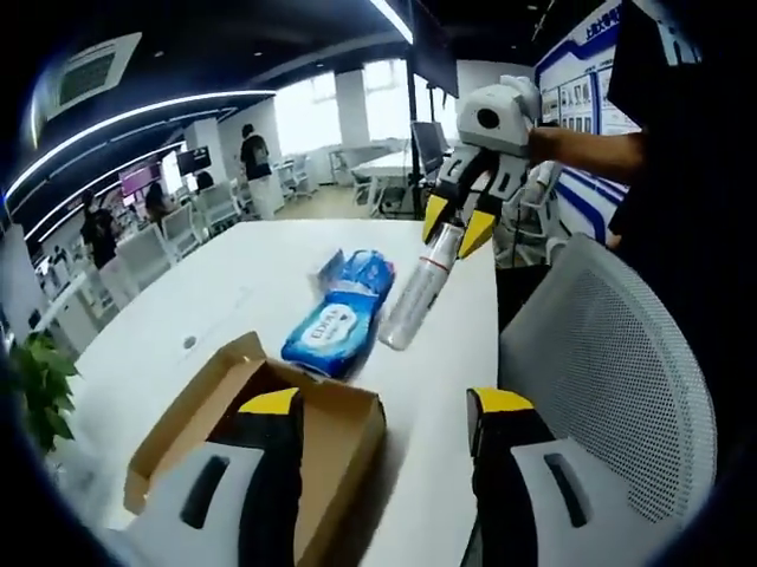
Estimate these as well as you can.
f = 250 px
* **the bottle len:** 5 inches
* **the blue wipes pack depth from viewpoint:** 14 inches
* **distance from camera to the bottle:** 8 inches
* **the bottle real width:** 1 inch
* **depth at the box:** 11 inches
